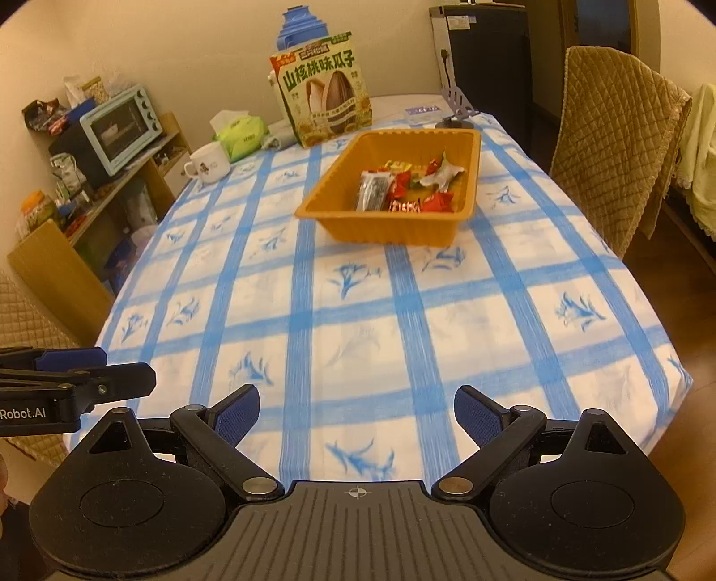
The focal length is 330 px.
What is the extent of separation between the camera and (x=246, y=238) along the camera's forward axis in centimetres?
51.4

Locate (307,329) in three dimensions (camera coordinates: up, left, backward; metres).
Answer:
(-0.022, 0.054, -0.363)

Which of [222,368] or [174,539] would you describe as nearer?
[174,539]

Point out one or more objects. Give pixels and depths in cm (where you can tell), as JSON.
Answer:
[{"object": "chair", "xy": [622, 143], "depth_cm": 57.1}, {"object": "tray", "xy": [466, 148]}, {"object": "snacks", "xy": [403, 188], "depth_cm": 45.2}, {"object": "seed bag", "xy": [325, 90], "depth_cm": 62.5}]

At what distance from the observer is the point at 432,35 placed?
1003 mm

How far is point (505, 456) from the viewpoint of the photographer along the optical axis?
65mm

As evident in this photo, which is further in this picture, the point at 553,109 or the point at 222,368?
the point at 553,109

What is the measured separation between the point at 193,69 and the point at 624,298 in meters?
1.656

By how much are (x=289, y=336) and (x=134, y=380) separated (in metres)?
0.216

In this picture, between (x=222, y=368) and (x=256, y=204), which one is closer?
(x=222, y=368)

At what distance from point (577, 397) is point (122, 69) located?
73.73 inches

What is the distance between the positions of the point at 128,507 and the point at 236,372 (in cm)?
31.9

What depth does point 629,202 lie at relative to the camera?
61.5cm

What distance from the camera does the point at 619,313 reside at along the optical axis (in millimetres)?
282

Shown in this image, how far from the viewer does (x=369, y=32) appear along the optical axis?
1.001m

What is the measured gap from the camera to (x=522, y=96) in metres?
0.901

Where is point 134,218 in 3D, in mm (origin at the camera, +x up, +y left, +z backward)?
(407, 999, -1222)

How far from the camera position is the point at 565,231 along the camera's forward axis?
1.230 ft
